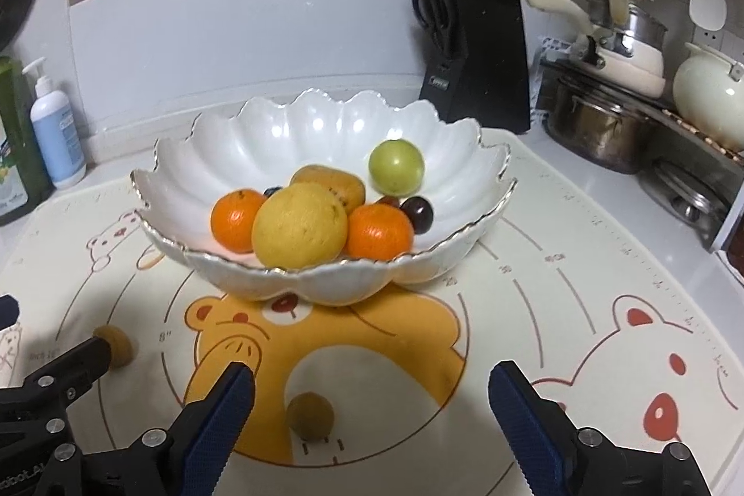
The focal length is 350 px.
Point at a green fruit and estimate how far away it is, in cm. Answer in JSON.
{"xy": [395, 161], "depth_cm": 27.6}
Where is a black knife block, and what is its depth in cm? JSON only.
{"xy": [481, 82], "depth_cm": 40.5}
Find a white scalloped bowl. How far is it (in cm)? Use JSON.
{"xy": [257, 149], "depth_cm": 32.8}
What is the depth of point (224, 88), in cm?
41.0
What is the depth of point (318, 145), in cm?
34.5
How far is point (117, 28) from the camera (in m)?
0.285
